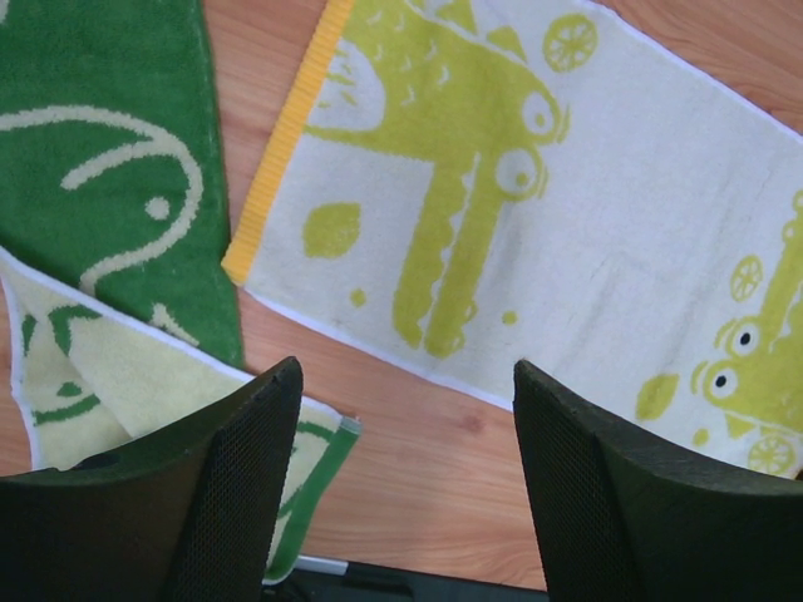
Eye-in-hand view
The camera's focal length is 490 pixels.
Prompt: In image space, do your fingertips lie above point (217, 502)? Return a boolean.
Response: true

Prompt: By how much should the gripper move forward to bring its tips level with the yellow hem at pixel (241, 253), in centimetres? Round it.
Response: 12 cm

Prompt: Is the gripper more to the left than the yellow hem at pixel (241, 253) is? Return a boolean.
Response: false

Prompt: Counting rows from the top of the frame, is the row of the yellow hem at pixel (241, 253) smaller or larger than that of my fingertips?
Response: smaller

